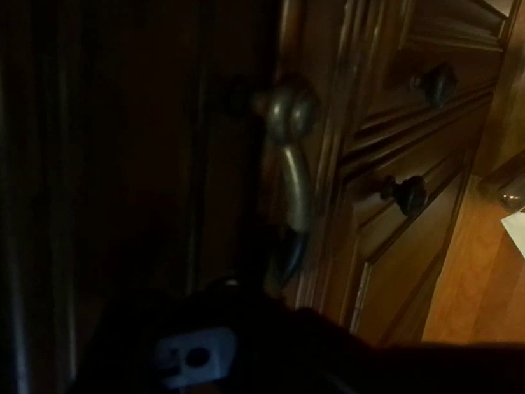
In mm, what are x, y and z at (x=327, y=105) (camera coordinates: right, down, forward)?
(29, -40, 202)

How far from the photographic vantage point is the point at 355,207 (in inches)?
11.15

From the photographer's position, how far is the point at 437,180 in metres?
0.520

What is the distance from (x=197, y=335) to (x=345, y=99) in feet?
0.460

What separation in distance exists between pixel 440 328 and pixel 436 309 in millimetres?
44

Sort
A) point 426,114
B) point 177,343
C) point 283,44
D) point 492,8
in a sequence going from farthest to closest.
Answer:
1. point 492,8
2. point 426,114
3. point 283,44
4. point 177,343

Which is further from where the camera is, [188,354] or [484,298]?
[484,298]

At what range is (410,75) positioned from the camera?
0.971 feet

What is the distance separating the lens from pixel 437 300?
988 millimetres

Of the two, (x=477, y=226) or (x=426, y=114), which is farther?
(x=477, y=226)

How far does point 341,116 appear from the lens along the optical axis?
0.715 ft

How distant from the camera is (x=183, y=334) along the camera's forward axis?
0.114 m

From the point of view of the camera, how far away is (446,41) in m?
0.352

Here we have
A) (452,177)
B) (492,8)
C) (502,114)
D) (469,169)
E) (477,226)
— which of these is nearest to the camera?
(492,8)

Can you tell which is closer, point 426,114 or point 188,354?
point 188,354

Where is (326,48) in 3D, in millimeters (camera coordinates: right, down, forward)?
(26, -61, 189)

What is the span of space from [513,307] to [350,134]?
84.7 centimetres

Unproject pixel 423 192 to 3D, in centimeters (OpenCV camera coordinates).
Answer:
(11.2, -0.3, 31.7)

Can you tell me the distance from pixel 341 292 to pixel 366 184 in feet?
0.252

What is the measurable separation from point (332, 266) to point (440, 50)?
193 millimetres

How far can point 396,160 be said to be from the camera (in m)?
0.331

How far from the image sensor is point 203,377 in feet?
0.386

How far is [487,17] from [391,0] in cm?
31.7
